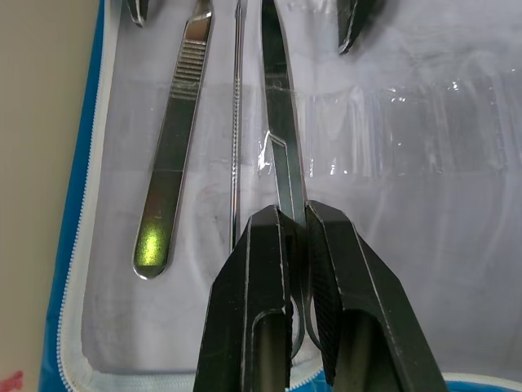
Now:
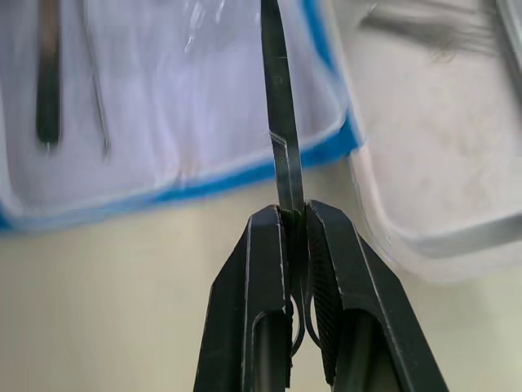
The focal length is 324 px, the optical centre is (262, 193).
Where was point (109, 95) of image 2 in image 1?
[251, 181]
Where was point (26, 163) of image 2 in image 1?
[114, 264]
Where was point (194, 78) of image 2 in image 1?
[378, 180]
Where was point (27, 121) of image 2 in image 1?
[130, 199]
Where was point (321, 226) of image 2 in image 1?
on the gripper
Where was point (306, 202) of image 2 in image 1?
on the gripper
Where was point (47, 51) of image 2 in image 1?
[182, 99]
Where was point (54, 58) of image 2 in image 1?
[188, 111]
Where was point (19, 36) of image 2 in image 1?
[150, 72]
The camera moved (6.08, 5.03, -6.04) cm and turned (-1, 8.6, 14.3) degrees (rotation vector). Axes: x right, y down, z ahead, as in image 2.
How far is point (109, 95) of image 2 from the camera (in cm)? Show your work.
Match in image 1: (251, 181)
Lens distortion: small
Corrected for the turn = (251, 181) rotated by (1, -8.6, -14.3) degrees = (199, 184)
Disparity in x = 199 − 109 = 90 px
Pixels from centre = 199 − 262 = -63 px
Depth = (focal length × move right − pixels from centre × move ahead) / disparity = (324 × 6.08 − (-63) × (-6.04)) / 90 = (1969.92 − 380.52) / 90 = 1589.4 / 90 = 17.7 cm
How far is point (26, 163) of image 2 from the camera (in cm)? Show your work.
Match in image 1: (114, 264)
Lens distortion: small
Corrected for the turn = (114, 264) rotated by (1, -8.6, -14.3) degrees = (76, 307)
Disparity in y = 307 − 163 = 144 px
Pixels from centre = 307 − 193 = 114 px
Depth = (focal length × move down − pixels from centre × move ahead) / disparity = (324 × 5.03 − 114 × (-6.04)) / 144 = (1629.72 − (-688.56)) / 144 = 2318.28 / 144 = 16.1 cm
